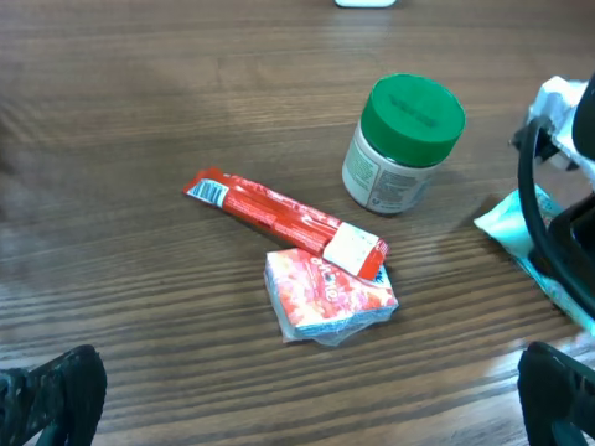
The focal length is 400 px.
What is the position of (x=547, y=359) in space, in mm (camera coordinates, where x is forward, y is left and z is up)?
(81, -52, -29)

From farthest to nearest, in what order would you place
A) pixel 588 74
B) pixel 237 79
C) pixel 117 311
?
1. pixel 588 74
2. pixel 237 79
3. pixel 117 311

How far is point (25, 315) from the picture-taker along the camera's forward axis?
0.237m

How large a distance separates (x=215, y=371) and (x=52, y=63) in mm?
299

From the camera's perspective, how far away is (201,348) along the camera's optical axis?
0.790ft

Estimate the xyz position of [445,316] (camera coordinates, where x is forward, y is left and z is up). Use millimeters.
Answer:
(274, -103, -65)

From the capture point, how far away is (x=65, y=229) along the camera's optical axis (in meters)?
0.270

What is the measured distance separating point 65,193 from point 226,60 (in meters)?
0.194

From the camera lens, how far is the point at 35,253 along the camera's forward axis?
259mm

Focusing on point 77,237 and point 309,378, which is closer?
point 309,378

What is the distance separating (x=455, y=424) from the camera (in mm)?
237

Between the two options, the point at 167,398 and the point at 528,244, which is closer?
the point at 167,398

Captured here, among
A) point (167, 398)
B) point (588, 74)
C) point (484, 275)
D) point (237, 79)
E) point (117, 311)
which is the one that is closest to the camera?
point (167, 398)

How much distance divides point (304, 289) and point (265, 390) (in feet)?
0.205

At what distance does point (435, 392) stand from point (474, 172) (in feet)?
0.653

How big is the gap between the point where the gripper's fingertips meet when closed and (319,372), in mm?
158

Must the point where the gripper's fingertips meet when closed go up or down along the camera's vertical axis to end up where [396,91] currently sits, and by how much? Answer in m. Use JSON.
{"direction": "up", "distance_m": 0.122}

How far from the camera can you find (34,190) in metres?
0.283

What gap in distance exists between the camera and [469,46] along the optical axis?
46.8 centimetres

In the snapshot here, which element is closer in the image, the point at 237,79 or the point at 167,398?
the point at 167,398

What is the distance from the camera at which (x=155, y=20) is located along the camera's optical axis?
406 mm

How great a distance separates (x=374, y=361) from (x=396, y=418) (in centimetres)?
3.4

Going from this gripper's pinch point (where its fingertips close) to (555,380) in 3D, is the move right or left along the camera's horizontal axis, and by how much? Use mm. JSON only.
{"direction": "right", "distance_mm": 48}

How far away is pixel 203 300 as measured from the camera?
0.257 metres

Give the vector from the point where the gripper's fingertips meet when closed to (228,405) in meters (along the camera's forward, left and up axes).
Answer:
(0.131, 0.041, -0.069)

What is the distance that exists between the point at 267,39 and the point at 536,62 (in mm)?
326

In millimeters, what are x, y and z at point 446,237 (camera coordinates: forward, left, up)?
(311, -117, -11)
